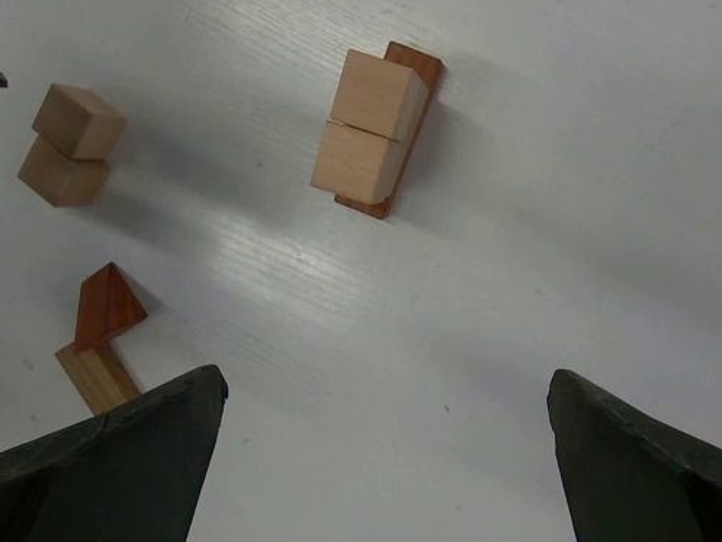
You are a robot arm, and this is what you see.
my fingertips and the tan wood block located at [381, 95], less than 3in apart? no
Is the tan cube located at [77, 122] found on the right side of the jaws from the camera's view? no
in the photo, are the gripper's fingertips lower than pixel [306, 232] yes
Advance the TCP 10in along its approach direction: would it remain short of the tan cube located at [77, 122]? no
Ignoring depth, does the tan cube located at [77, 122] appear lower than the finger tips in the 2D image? no
